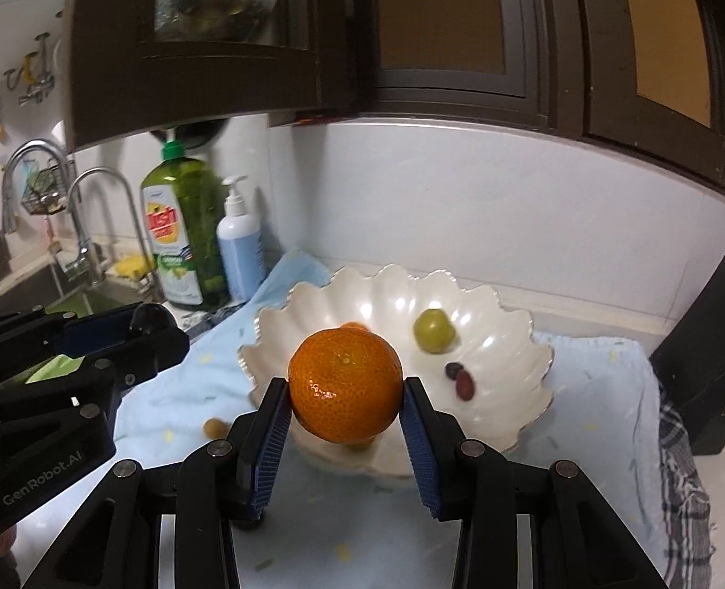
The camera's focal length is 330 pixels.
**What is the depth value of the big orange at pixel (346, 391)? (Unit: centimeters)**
approximately 10.3cm

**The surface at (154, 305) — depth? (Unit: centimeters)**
approximately 13.9cm

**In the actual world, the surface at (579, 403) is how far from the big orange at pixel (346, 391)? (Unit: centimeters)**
approximately 31.0cm

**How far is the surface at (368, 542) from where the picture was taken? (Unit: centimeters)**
approximately 18.7cm

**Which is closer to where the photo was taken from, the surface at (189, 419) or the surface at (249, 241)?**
the surface at (189, 419)

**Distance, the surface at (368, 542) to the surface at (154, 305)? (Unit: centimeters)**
approximately 20.9cm

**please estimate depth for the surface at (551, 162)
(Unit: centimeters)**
approximately 30.4cm

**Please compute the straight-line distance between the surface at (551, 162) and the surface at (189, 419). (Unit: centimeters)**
approximately 46.9cm

